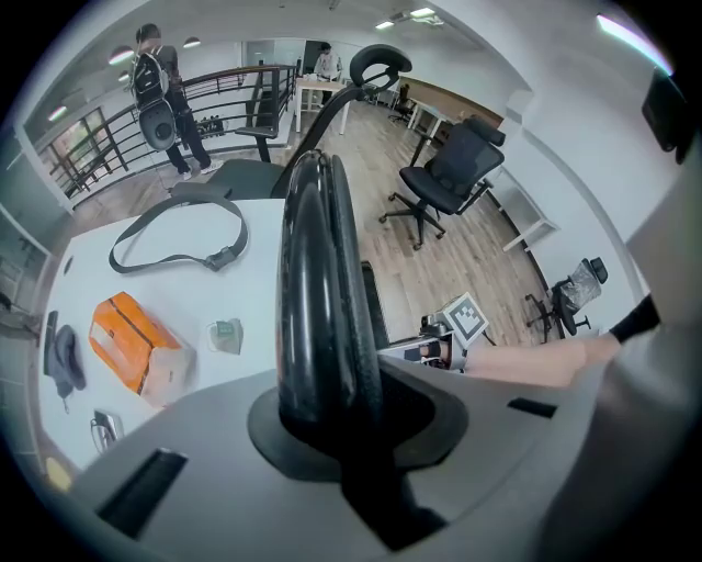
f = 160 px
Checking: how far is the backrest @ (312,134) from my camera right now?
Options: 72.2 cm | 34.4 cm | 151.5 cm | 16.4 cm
34.4 cm
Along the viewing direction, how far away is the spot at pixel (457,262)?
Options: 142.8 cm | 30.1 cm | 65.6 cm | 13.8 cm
142.8 cm
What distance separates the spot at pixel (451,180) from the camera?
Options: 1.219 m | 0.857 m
1.219 m
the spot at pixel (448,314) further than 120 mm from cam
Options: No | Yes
Yes
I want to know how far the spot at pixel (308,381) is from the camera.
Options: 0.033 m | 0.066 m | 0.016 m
0.066 m
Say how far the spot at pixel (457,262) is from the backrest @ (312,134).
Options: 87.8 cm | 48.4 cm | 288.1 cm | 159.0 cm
159.0 cm
